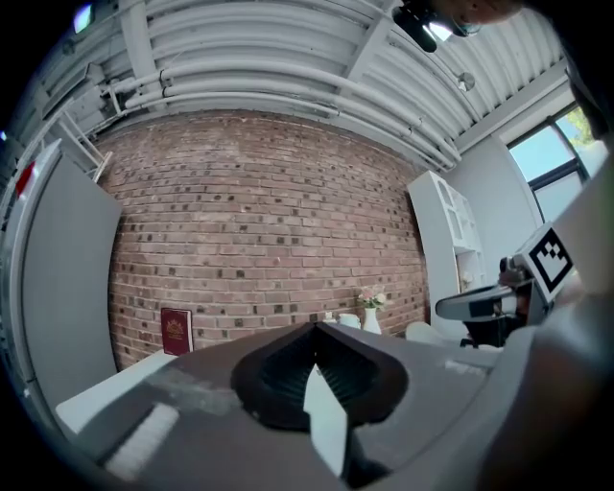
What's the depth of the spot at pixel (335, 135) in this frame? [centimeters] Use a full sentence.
From the viewpoint of this photo, the spot at pixel (335, 135) is 109.4cm away.

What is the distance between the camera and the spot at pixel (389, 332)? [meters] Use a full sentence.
The z-distance from the camera to the spot at pixel (389, 332) is 0.808m.

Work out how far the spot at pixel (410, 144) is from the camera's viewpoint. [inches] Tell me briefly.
The spot at pixel (410, 144) is at a depth of 49.0in.

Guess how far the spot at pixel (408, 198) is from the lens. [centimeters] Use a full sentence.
From the lens, the spot at pixel (408, 198) is about 117.4cm away.

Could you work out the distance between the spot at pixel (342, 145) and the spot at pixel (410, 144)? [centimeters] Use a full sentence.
The vector from the spot at pixel (342, 145) to the spot at pixel (410, 144) has a length of 93.1cm.

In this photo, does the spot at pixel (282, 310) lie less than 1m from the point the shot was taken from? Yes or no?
Yes.

